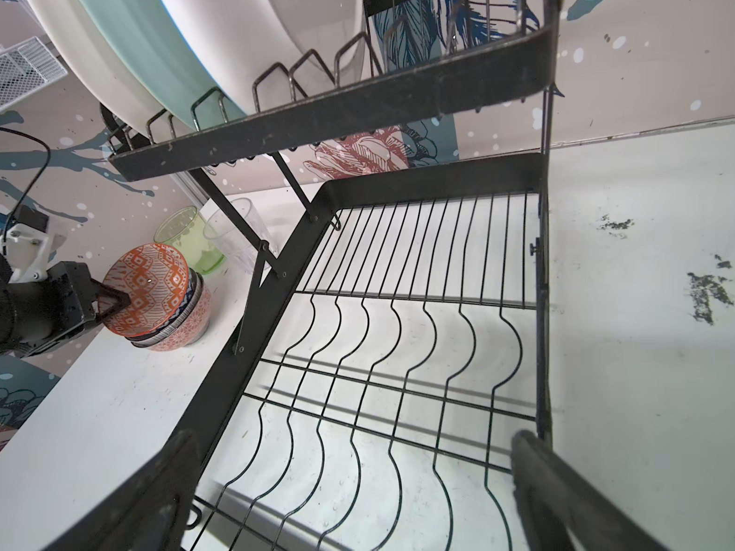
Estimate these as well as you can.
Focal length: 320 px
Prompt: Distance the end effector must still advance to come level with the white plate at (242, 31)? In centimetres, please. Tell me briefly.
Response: 10.7 centimetres from the fingertips.

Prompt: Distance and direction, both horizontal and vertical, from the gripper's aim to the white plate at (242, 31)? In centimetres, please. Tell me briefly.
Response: Roughly 4.8 centimetres left and 11.2 centimetres up.

